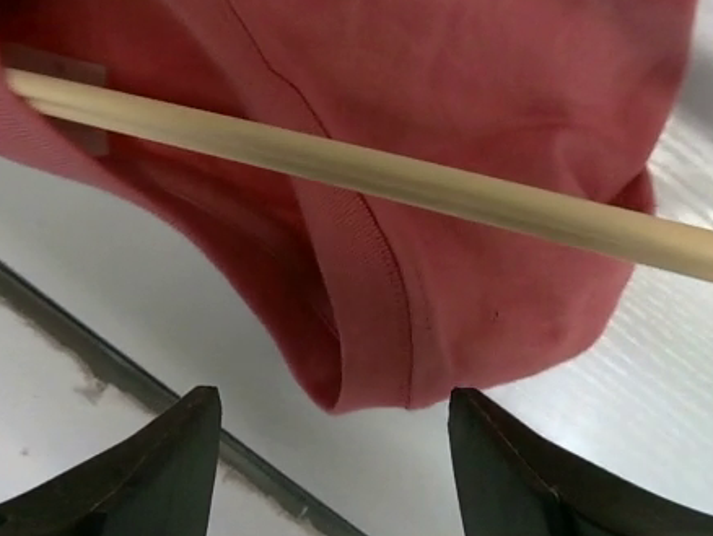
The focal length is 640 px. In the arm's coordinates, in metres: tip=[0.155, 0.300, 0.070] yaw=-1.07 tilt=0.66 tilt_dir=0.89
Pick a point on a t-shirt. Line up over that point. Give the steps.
T-shirt: pixel (494, 41)
Where the gripper would land: (365, 358)
Gap right in the image ~ 0.030 m
Gap up in the image ~ 0.083 m
Image right, in the arm's axes = (cos(yaw), sin(yaw)) = (cos(-1.07), sin(-1.07)) = (0.480, -0.877)
Image up, in the arm's axes = (-sin(yaw), cos(yaw)) = (0.877, 0.480)
Move = gap right * image right + gap up * image up = 0.030 * (0.480, -0.877) + 0.083 * (0.877, 0.480) = (0.087, 0.014) m
Goal = tip + move = (0.155, 0.300) + (0.087, 0.014) = (0.242, 0.314) m
Distance to move = sqrt(0.087**2 + 0.014**2) = 0.088 m
Lined up before moving (within 0.02 m)? 0.088 >= 0.02, so no
